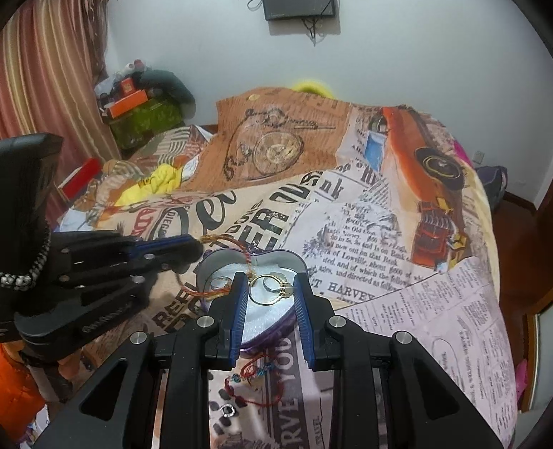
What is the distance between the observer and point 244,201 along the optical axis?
0.34 m

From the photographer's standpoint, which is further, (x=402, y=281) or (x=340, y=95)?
(x=340, y=95)

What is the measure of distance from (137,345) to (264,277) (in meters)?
0.14

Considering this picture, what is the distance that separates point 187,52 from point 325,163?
151.7cm

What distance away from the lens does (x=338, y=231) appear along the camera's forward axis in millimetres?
258

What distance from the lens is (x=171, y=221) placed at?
298 mm

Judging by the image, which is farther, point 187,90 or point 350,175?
point 187,90

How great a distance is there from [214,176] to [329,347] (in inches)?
21.66

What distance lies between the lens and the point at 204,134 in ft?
2.94

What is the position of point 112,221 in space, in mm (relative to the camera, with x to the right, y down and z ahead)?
(-295, -7, 319)

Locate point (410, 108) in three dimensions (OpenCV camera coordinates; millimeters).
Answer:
(437, -374, 544)

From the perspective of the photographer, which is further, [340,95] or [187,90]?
[187,90]

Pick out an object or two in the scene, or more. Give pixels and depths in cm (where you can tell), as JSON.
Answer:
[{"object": "small silver ring", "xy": [227, 411]}, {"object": "bracelet", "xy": [235, 244]}, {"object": "thin gold hoop", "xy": [265, 293]}, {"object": "heart-shaped tin", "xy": [296, 263], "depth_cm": 20.1}, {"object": "bedspread", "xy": [400, 240], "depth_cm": 23.5}]

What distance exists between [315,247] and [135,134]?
5.281 ft

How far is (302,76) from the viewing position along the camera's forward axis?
1119 mm

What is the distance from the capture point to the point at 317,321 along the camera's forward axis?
8.1 centimetres

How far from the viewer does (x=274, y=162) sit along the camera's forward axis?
51.6 cm

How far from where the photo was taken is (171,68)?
1.25 meters
